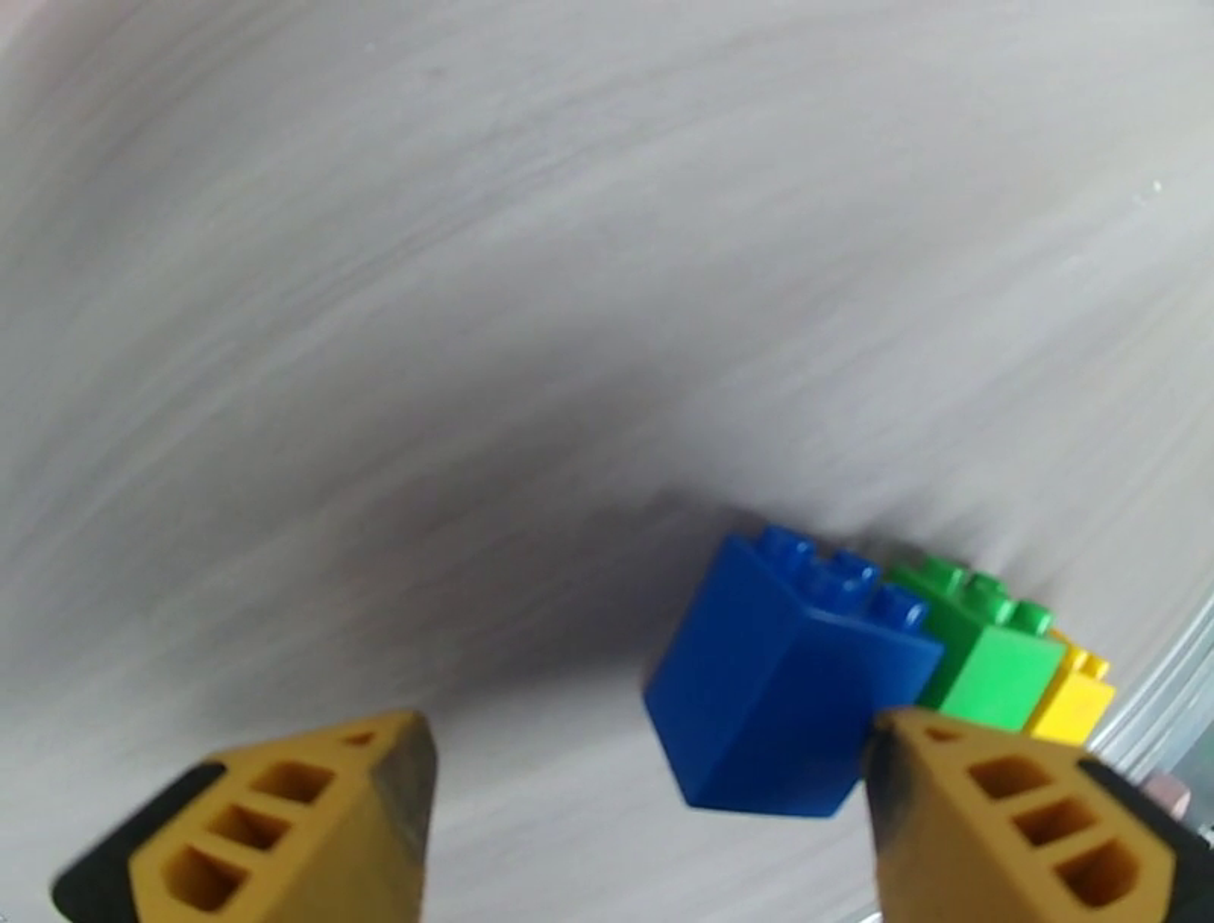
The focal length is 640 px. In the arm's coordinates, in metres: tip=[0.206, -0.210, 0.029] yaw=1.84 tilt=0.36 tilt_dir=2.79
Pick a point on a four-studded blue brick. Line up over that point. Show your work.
Four-studded blue brick: pixel (782, 665)
Where the gripper would land: (617, 674)
Offset right in the image ≈ 0.017 m
Offset up in the image ≈ 0.018 m
Image right, in the arm's axes = (cos(yaw), sin(yaw)) = (cos(1.84), sin(1.84)) = (-0.266, 0.964)
Image up, in the arm's axes = (-sin(yaw), cos(yaw)) = (-0.964, -0.266)
Move = offset right × image right + offset up × image up = 0.017 × (-0.266, 0.964) + 0.018 × (-0.964, -0.266) = (-0.022, 0.012) m
Goal = tip + move = (0.206, -0.210) + (-0.022, 0.012) = (0.184, -0.198) m
Distance to move = √((-0.022)² + 0.012²) = 0.025 m
Lined up before moving (within 0.02 m)? 0.025 ≥ 0.02, so no
